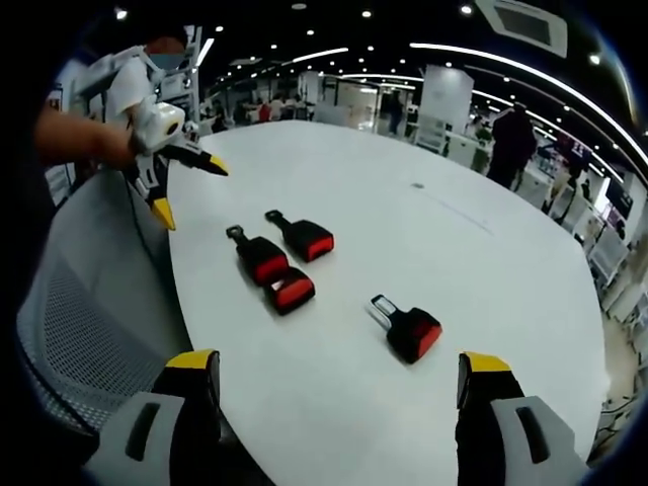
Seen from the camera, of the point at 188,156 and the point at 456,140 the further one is the point at 456,140.
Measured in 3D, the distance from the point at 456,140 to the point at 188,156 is 327.8 centimetres.
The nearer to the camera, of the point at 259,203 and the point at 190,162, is the point at 190,162.
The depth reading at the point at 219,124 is 411.5 centimetres.
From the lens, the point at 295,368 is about 18.8 centimetres away.
